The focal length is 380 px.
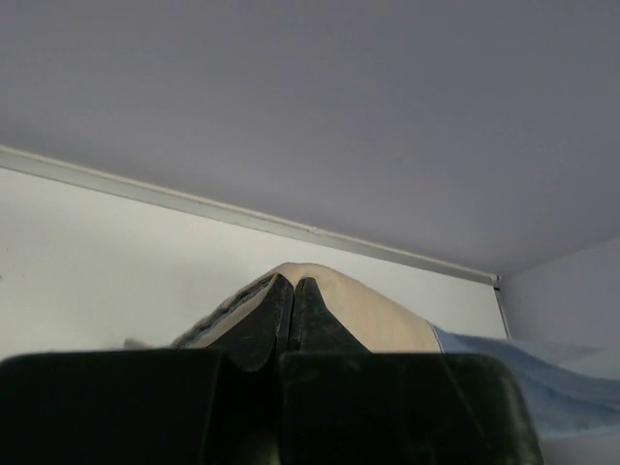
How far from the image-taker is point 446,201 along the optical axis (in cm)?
65.7

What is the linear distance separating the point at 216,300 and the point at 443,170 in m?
0.391

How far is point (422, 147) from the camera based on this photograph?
0.532m

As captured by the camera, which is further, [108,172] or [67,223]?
[108,172]

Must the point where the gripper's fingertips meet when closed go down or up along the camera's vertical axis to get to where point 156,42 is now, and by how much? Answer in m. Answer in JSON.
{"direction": "up", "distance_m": 0.215}

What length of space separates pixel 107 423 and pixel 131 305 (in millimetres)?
500

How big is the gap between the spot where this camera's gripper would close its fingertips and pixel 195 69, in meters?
0.351

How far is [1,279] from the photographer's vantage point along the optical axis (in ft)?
1.371

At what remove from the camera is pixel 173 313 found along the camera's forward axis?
50.0 centimetres

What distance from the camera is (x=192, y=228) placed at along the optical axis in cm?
57.3

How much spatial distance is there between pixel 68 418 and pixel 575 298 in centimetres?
97.8

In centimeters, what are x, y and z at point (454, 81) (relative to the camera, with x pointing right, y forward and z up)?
(16.3, 43.1, 17.9)

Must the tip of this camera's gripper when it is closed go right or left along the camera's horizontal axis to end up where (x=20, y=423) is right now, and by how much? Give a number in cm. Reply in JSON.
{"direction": "left", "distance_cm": 1.8}

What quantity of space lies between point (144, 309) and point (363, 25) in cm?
41.6

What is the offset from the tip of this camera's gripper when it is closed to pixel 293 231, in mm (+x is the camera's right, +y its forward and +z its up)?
(-29, 527, 29)

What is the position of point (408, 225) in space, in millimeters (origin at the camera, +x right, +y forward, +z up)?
(183, 726, 25)

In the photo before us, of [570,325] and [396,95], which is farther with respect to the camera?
[570,325]

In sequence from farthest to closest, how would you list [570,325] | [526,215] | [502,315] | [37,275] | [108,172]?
[502,315] > [570,325] > [526,215] > [108,172] > [37,275]

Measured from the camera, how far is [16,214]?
1.495 ft

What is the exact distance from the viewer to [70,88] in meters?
0.429

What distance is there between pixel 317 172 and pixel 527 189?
356mm

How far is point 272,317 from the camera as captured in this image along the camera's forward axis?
0.097 metres

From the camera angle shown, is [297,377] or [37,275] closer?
[297,377]

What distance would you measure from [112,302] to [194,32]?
0.327 meters

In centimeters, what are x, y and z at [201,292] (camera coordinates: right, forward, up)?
(-15.8, 53.5, -7.6)

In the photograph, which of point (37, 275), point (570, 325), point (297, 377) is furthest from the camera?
point (570, 325)

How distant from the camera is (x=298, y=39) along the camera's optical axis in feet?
1.247
